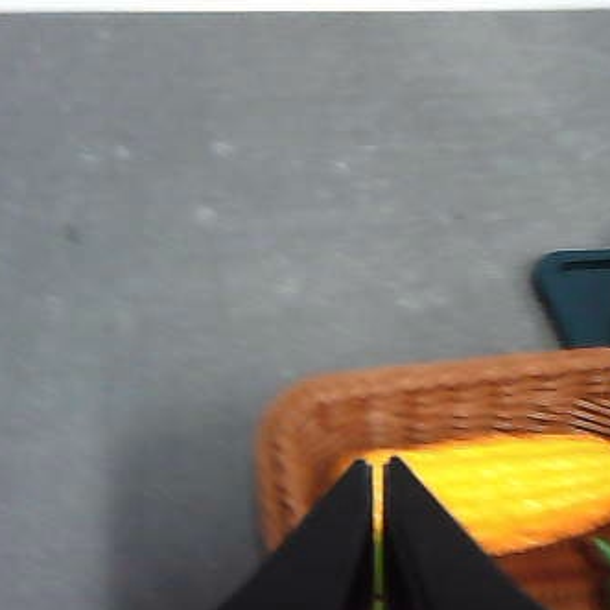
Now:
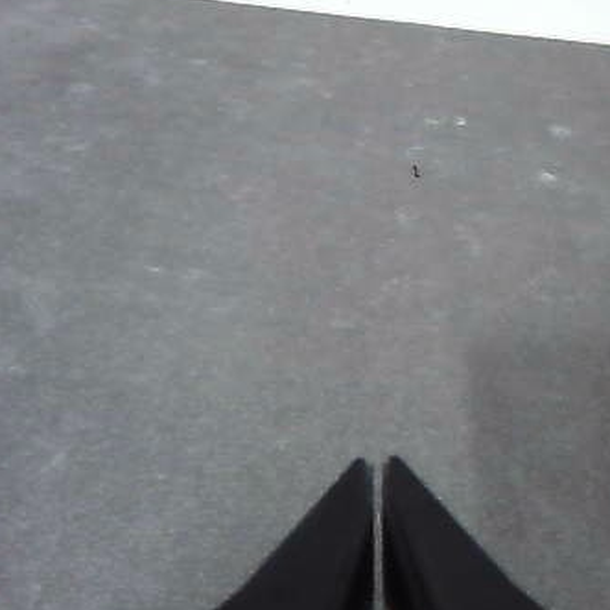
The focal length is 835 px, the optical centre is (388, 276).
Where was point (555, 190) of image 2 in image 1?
[212, 230]
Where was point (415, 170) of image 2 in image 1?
[70, 232]
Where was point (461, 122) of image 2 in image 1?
[122, 153]
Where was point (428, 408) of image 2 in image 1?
[68, 535]
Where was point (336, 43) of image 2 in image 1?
out of view
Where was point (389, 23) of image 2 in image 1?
[49, 14]
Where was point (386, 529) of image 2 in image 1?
on the gripper
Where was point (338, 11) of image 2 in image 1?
out of view
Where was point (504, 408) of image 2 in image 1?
[139, 516]
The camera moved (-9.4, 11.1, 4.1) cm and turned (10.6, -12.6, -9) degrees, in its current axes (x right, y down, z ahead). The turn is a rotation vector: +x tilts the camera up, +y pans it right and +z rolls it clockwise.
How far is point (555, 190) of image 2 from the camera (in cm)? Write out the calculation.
Match in image 1: (212, 230)
Lens distortion: small
Corrected for the turn = (212, 230) rotated by (-10.6, 12.6, 9) degrees = (395, 372)
Parallax in y = 372 - 190 = 182 px
Pixels from centre = 372 - 276 = 96 px
Depth = (focal length * move down - pixels from centre * move ahead) / parallax = (835 * 11.1 - 96 * 4.1) / 182 = (9268.5 - 393.6) / 182 = 8874.9 / 182 = 48.8 cm
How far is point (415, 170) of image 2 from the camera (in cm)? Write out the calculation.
Match in image 1: (70, 232)
Lens distortion: small
Corrected for the turn = (70, 232) rotated by (-10.6, 12.6, 9) degrees = (264, 352)
Parallax in y = 352 - 170 = 182 px
Pixels from centre = 352 - 276 = 76 px
Depth = (focal length * move down - pixels from centre * move ahead) / parallax = (835 * 11.1 - 76 * 4.1) / 182 = (9268.5 - 311.6) / 182 = 8956.9 / 182 = 49.2 cm
